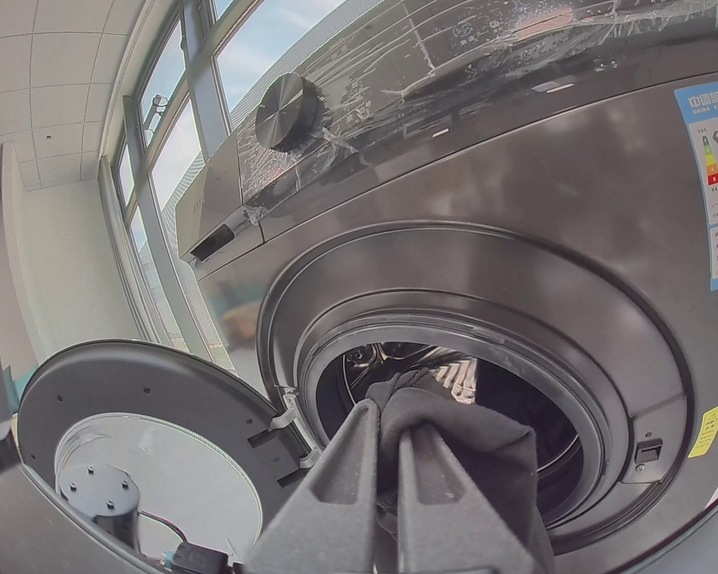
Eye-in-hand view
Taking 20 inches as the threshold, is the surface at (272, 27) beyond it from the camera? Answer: yes
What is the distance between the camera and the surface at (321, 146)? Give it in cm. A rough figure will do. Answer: 16 centimetres
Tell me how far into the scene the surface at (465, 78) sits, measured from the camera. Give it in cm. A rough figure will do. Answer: 10 centimetres
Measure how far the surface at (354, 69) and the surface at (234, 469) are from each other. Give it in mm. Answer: 442 millimetres
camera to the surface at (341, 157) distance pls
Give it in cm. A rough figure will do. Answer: 16 centimetres
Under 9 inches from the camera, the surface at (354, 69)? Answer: yes
